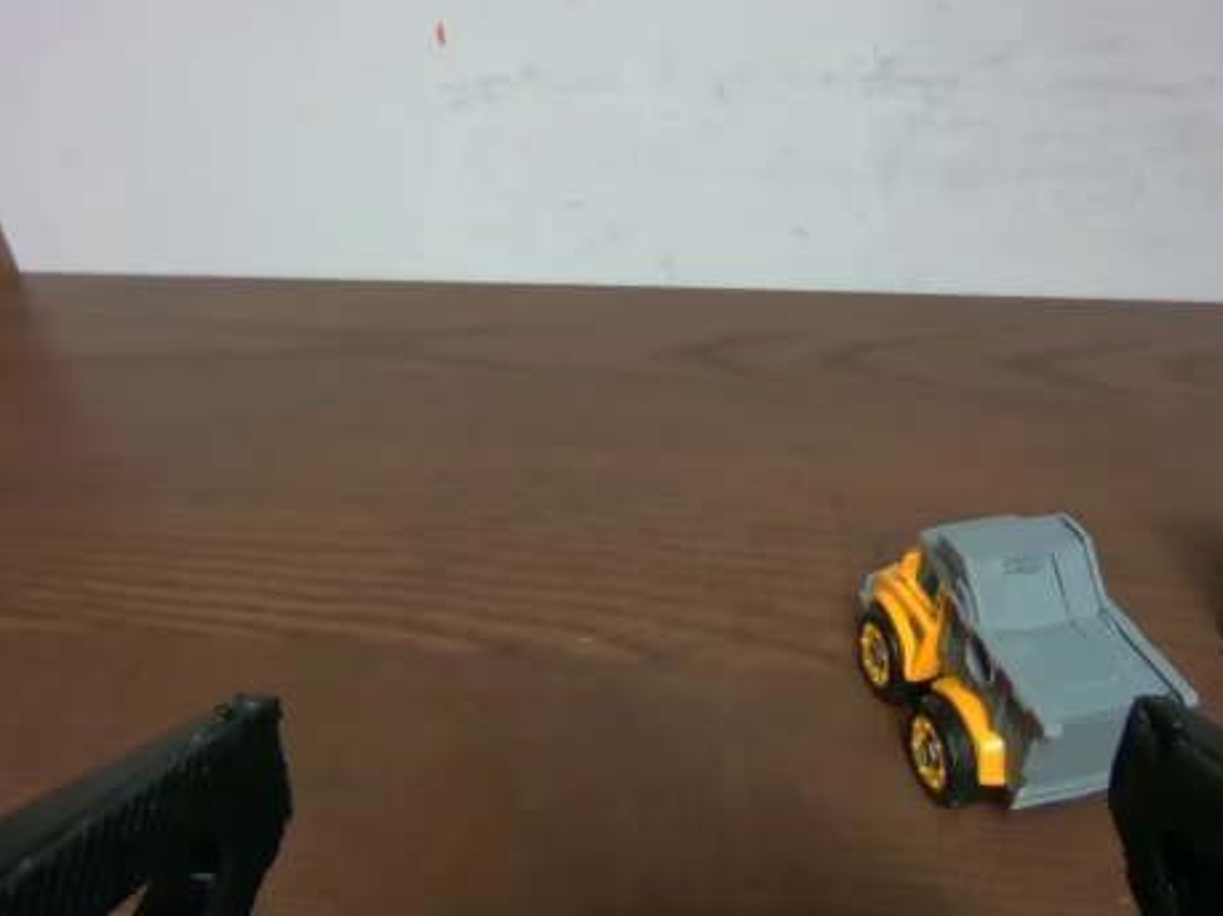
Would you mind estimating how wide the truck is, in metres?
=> 0.077 m
